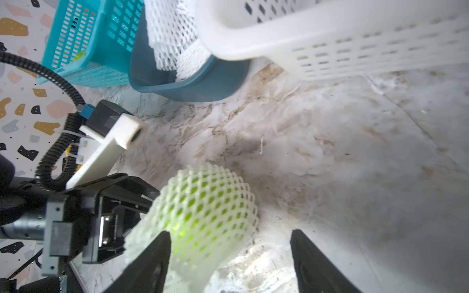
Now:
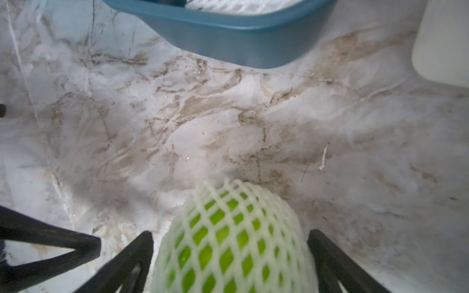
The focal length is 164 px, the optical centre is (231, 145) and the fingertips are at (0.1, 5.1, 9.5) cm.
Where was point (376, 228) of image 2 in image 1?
[301, 188]
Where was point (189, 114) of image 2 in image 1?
[186, 138]
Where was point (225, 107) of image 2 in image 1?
[205, 128]
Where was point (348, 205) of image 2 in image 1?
[281, 175]
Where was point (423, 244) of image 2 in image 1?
[335, 193]
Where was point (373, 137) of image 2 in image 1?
[288, 124]
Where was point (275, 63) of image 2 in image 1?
[223, 95]
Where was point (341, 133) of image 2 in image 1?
[269, 127]
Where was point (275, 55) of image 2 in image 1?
[220, 90]
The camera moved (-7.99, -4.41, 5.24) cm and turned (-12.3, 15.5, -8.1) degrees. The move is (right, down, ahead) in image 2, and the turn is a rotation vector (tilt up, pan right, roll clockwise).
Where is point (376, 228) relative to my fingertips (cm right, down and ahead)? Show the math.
Same point in image 1: (301, 188)
Lens distortion: small
Without the rotation = (301, 188) rotated by (12.3, -15.5, 8.1) degrees = (248, 156)
Shift in x = 248 - 376 = -128 px
Pixels from centre = 248 - 231 = 17 px
Depth = (focal length · move right - pixels from centre · move ahead) / shift = (164 · (-7.99) - 17 · 5.24) / (-128) = (-1310.36 - 89.08) / (-128) = -1399.44 / (-128) = 10.9 cm
Right of the camera ≈ 9.6 cm
Down from the camera ≈ 5.2 cm
Offset = (right, down, depth) - fingertips = (9.6, 5.2, 10.9) - (0.1, 5.1, 9.5) = (9.5, 0.1, 1.4) cm
Between the fingers? no
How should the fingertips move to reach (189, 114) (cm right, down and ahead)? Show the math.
Same point in image 1: (186, 138)
Lens distortion: small
Without the rotation = (186, 138) rotated by (12.3, -15.5, 8.1) degrees = (134, 88)
Shift in x = 134 - 189 = -55 px
Pixels from centre = 134 - 231 = -97 px
Depth = (focal length · move right - pixels from centre · move ahead) / shift = (164 · (-7.99) - (-97) · 5.24) / (-55) = (-1310.36 - (-508.28)) / (-55) = -802.08 / (-55) = 14.6 cm
Right of the camera ≈ -3.7 cm
Down from the camera ≈ -2.6 cm
Offset = (right, down, depth) - fingertips = (-3.7, -2.6, 14.6) - (0.1, 5.1, 9.5) = (-3.8, -7.7, 5.1) cm
Between the fingers? no
